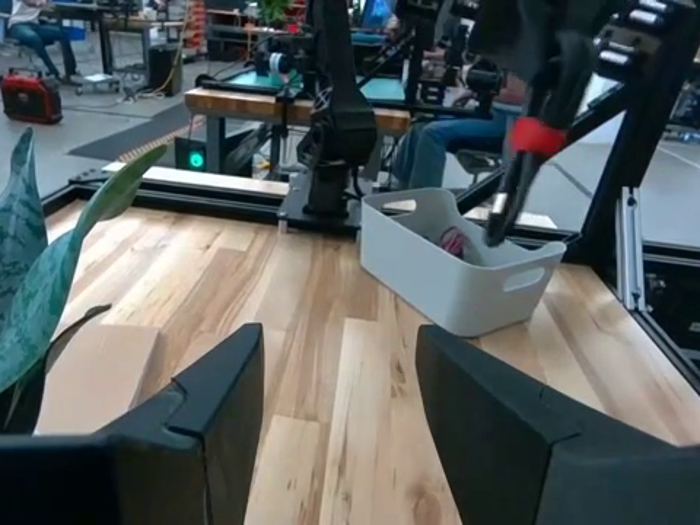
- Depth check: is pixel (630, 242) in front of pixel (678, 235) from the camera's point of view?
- Yes.
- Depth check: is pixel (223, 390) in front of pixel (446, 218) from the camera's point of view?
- Yes.
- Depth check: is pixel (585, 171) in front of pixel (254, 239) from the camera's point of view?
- No.
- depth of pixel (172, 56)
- 474.8 cm.
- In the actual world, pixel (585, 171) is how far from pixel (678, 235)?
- 101.0 cm.
